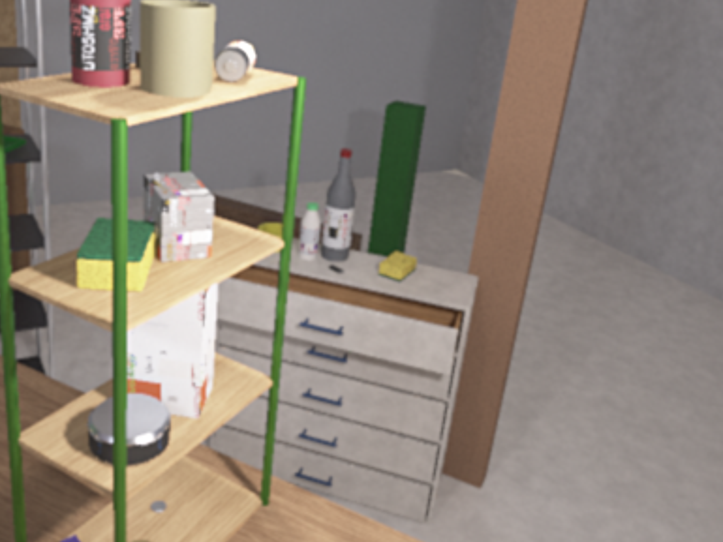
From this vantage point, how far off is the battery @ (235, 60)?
719 mm
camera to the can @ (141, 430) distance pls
765 mm
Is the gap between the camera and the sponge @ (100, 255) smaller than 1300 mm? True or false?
true
